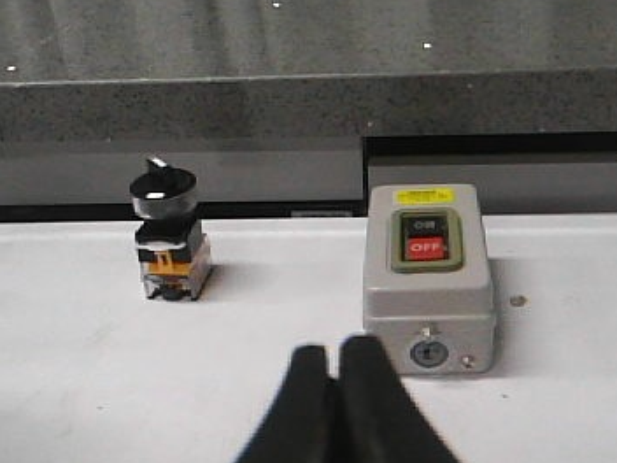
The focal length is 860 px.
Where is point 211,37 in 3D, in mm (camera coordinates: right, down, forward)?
(-65, -130, 572)

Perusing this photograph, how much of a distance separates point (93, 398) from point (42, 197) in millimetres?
197

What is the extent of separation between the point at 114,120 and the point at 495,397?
0.897ft

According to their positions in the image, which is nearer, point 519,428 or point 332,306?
point 519,428

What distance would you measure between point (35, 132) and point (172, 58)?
0.306ft

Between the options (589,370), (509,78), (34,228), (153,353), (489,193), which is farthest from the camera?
(34,228)

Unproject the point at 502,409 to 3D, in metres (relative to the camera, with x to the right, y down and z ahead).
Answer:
(0.084, 0.076, 0.378)

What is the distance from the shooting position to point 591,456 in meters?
0.35

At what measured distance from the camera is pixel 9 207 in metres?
0.57

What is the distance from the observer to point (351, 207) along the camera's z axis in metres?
0.54

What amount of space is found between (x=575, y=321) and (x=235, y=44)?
0.27m

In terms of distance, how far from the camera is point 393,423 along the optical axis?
90 mm

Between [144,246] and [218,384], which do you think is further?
[144,246]

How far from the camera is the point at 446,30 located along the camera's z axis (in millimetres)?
545

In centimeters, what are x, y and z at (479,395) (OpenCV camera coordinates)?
(7.6, 7.2, 38.7)

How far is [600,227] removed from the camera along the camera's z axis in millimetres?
500

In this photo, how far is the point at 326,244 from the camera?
51.1cm

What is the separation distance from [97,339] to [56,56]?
20.6 centimetres

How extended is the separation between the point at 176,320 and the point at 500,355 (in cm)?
16.6

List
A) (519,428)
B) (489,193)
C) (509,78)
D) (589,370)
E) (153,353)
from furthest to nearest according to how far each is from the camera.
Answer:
(489,193)
(509,78)
(153,353)
(589,370)
(519,428)

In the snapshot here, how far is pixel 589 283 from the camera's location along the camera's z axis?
0.45m

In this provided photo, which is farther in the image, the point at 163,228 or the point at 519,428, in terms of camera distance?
the point at 163,228

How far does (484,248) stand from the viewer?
39.9 centimetres
